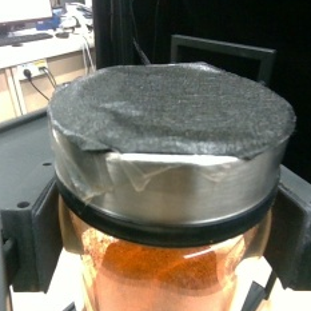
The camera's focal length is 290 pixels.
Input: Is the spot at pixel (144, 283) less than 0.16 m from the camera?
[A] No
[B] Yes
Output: B
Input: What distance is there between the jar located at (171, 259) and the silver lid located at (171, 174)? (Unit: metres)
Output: 0.021 m
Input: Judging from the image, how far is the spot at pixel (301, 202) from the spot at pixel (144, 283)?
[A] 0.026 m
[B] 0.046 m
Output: B
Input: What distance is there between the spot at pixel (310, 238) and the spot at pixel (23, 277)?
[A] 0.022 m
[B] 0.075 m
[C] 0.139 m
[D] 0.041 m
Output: B
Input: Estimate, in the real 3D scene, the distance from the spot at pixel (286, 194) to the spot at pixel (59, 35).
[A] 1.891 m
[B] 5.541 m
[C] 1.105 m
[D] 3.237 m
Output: A
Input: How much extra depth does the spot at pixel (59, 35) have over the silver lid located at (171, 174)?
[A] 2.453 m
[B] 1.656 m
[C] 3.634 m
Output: B
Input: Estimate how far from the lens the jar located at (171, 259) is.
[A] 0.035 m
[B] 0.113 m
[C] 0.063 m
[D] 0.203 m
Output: C
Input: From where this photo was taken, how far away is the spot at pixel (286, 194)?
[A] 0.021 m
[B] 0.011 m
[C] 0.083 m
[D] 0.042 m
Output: C
